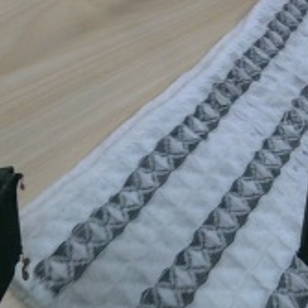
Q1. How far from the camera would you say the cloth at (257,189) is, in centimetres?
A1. About 18.1 centimetres.

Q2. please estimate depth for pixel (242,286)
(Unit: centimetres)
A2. About 15.7 centimetres.

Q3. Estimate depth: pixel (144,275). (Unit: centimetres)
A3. About 15.2 centimetres.

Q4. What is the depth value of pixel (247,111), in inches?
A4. About 8.0 inches.

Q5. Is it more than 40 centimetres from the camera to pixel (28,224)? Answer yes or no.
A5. No.

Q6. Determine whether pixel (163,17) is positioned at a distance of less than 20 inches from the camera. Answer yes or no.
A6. Yes.

